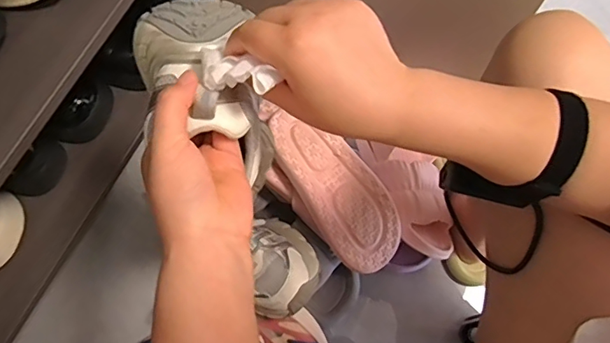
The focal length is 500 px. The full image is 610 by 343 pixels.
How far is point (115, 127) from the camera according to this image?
708 millimetres

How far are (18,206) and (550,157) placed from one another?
2.100ft

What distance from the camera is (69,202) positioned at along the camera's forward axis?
0.68m

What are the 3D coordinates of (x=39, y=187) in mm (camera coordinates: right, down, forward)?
(-354, 21, 661)

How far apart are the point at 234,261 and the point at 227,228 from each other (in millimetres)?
21

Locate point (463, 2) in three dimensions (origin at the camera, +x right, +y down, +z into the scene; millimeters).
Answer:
(190, -202, 596)

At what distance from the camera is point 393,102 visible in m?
0.31

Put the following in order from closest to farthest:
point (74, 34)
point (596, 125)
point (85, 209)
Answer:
point (596, 125) < point (74, 34) < point (85, 209)

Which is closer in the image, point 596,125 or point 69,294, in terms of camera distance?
point 596,125

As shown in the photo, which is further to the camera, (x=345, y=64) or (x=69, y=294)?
(x=69, y=294)

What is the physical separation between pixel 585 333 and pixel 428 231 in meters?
0.33

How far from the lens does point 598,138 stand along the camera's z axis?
12.98 inches

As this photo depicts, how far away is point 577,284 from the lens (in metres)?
0.42

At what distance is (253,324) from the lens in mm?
308

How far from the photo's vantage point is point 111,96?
71.0cm

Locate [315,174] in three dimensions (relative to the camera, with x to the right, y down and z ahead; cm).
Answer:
(1.4, 0.4, 67.4)

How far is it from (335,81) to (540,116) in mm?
138

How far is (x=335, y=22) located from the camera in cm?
29.9

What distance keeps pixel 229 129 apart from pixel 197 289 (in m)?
0.11

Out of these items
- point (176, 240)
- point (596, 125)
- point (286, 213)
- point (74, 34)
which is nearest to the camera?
point (176, 240)

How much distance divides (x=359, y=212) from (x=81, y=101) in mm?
412

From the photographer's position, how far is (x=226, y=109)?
34.1 cm

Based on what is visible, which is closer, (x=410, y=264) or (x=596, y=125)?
(x=596, y=125)
